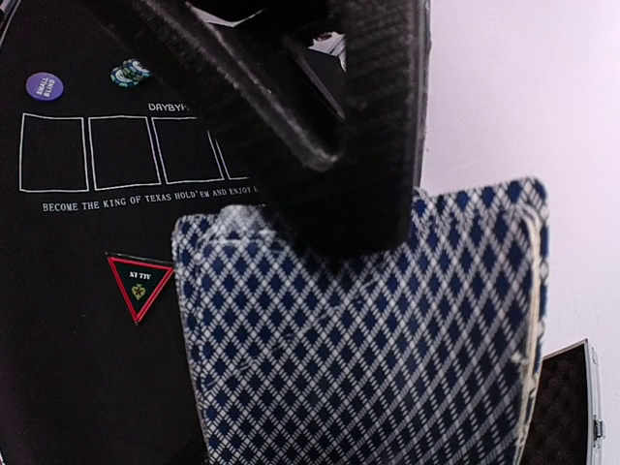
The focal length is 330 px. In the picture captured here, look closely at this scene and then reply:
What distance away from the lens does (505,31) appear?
1.570 ft

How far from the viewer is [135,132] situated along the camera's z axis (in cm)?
31.9

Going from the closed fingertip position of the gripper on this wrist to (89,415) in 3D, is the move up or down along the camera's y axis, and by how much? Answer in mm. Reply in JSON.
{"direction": "down", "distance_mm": 86}

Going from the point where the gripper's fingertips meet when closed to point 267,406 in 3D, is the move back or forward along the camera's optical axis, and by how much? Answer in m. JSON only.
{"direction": "back", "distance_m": 0.037}

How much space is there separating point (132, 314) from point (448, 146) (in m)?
0.61

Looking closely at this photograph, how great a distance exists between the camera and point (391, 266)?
5.1 cm

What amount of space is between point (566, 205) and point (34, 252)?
71.0cm

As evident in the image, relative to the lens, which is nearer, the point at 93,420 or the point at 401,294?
the point at 401,294

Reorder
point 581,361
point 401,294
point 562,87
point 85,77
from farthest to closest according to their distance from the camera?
point 562,87 > point 85,77 > point 581,361 > point 401,294

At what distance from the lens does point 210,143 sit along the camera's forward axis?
378mm

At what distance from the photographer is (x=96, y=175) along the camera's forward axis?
27.1cm

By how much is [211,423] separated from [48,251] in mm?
251

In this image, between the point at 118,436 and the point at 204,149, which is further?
the point at 204,149

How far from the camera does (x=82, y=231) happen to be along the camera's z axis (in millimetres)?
242

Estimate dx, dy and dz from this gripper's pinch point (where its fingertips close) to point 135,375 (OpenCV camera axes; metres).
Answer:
(-0.143, 0.063, 0.128)

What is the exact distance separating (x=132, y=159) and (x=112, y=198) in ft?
0.17

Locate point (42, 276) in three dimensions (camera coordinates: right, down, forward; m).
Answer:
(-0.216, 0.036, 0.201)

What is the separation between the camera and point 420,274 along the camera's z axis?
50 millimetres

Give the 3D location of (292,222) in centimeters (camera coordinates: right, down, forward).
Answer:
(-0.3, -0.1, 4.9)

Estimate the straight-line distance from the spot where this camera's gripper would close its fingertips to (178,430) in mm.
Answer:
201

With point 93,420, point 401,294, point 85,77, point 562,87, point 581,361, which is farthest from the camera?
point 562,87

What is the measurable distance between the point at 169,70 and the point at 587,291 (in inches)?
25.21

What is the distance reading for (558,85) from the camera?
0.43 meters

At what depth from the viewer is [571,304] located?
0.45m

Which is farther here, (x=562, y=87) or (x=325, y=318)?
(x=562, y=87)

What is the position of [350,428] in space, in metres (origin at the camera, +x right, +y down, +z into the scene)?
(0.007, 0.037, 0.054)

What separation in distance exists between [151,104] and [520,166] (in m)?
0.59
